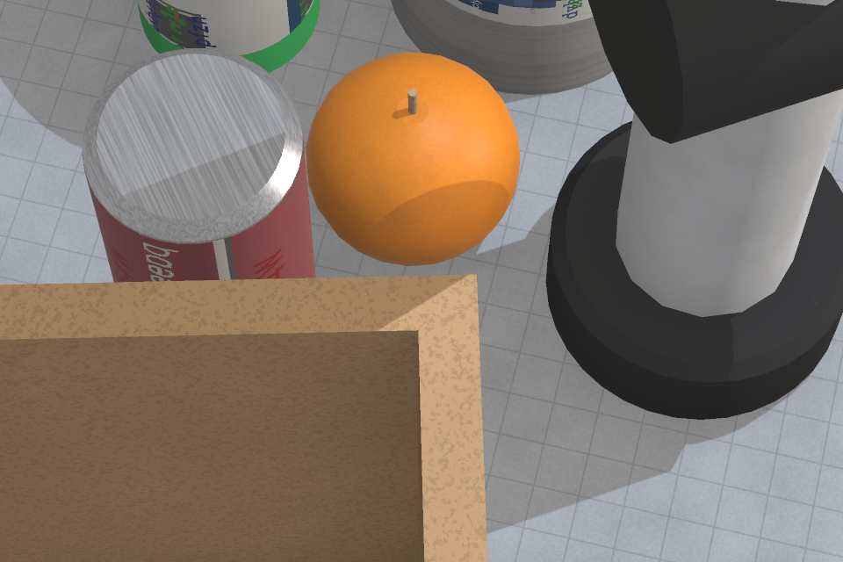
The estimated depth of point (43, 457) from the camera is 578 mm.
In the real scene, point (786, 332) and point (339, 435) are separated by 154 mm, point to point.
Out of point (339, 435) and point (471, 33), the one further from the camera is point (471, 33).
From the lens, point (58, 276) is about 710 mm away.
